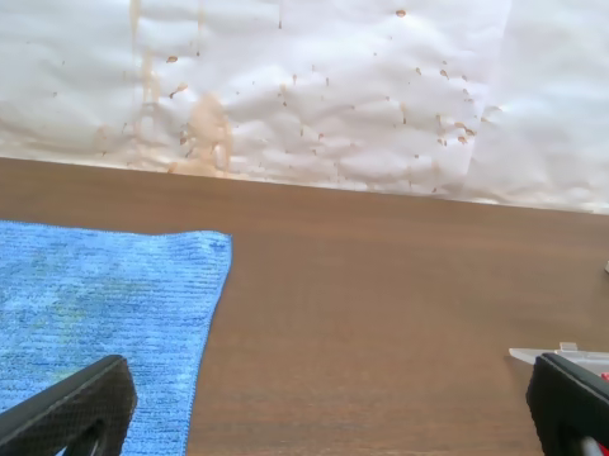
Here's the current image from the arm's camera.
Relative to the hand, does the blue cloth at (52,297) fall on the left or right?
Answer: left
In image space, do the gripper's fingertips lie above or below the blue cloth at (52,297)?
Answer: below
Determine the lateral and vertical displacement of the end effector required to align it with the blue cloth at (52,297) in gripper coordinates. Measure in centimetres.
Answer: left by 24.2 cm; down by 13.3 cm
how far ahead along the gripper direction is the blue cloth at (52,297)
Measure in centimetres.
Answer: roughly 19.9 cm
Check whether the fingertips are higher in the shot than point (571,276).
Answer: no
